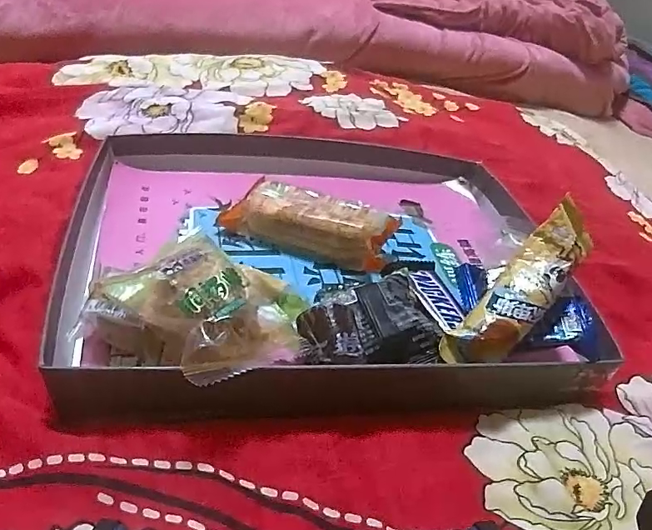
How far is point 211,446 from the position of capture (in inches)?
7.72

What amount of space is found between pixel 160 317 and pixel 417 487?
0.423ft

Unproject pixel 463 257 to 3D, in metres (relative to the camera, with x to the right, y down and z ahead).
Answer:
(0.096, -0.007, 0.353)

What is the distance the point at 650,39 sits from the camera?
1537 millimetres

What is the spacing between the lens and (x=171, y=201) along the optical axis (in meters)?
0.337

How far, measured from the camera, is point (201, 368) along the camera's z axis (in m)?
0.184

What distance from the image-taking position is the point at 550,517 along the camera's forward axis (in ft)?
0.650

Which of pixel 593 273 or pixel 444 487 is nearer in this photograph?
pixel 444 487

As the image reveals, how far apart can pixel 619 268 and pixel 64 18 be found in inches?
26.84

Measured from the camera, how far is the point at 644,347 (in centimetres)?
32.4

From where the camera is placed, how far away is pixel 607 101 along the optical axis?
1.069 m

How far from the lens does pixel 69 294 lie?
233 mm

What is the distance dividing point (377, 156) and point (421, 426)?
0.798ft

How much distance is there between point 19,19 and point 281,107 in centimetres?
41.7

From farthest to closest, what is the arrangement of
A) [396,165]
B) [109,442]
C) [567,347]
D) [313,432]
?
[396,165]
[567,347]
[313,432]
[109,442]

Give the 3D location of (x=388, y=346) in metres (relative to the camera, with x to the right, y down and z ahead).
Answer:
(0.029, 0.038, 0.239)

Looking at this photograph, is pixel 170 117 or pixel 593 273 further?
pixel 170 117
